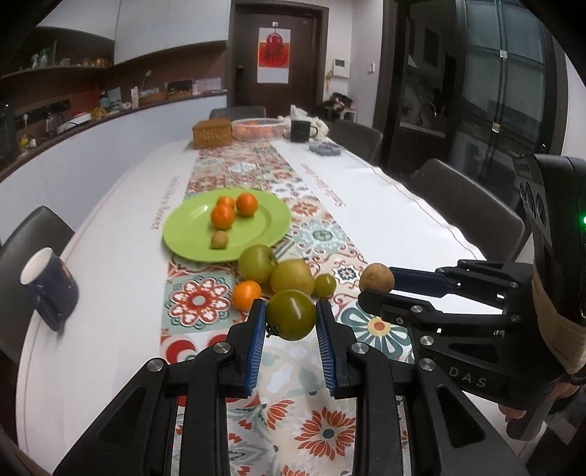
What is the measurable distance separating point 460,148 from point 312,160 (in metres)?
2.434

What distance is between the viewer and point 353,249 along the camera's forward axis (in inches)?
13.97

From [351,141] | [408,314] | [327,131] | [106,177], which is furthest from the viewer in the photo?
[106,177]

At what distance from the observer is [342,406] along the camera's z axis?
0.172 metres

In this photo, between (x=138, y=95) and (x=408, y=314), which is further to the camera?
(x=138, y=95)

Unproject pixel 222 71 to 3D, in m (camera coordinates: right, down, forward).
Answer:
(-0.638, -1.672, 1.568)

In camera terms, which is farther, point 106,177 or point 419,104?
point 419,104

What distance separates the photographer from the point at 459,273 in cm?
13.1

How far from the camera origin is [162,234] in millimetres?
365

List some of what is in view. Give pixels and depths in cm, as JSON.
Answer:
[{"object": "brown fruit", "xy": [376, 278], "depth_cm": 15.3}, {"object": "tabletop", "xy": [110, 293], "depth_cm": 25.1}, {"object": "dark green tomato", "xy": [290, 314], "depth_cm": 11.1}]

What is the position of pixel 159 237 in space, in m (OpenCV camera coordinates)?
(-0.237, -0.021, 0.357)

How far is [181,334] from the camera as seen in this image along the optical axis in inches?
8.77

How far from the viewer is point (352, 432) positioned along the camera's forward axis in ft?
0.493

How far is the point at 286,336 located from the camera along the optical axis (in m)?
0.113

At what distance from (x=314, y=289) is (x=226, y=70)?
2278 millimetres

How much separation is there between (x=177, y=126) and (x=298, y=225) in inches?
72.31

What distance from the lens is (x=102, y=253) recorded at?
1.030 feet

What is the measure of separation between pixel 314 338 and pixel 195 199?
349 mm
